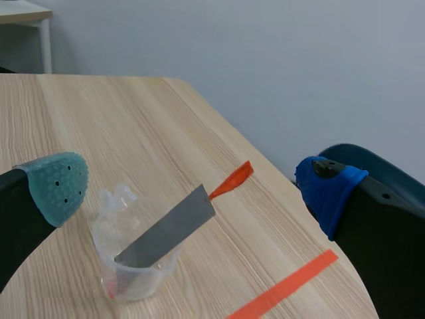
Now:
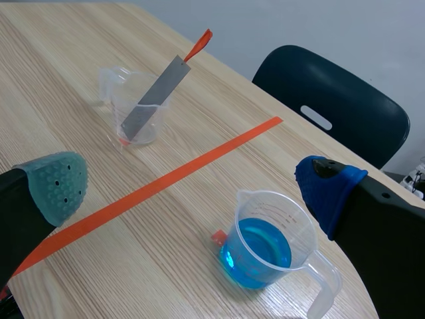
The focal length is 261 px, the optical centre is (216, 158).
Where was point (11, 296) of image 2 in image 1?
out of view
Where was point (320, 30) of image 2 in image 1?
[381, 118]
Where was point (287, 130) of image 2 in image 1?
[343, 277]
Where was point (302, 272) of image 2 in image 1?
out of view
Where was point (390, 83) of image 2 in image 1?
out of view
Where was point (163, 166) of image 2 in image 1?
out of view
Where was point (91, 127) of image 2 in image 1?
[74, 260]
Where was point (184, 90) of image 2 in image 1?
hidden
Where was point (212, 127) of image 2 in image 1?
[239, 268]
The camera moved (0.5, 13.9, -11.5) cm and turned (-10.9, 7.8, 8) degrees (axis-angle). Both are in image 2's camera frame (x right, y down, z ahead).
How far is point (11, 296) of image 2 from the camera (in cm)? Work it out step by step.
Match in image 1: out of view, so can't triangulate
Depth ≈ 24.4 cm
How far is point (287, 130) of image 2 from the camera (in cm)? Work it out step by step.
Match in image 1: (343, 277)
Lens distortion: small
Corrected for the turn = (343, 277) rotated by (10.9, -7.8, -8) degrees = (306, 203)
Shift in y = 203 - 130 = 73 px
Pixels from centre = 203 - 158 = 45 px
Depth = (focal length * move down - pixels from centre * move ahead) / shift = (261 * 13.9 - 45 * (-11.5)) / 73 = (3627.9 - (-517.5)) / 73 = 4145.4 / 73 = 56.8 cm
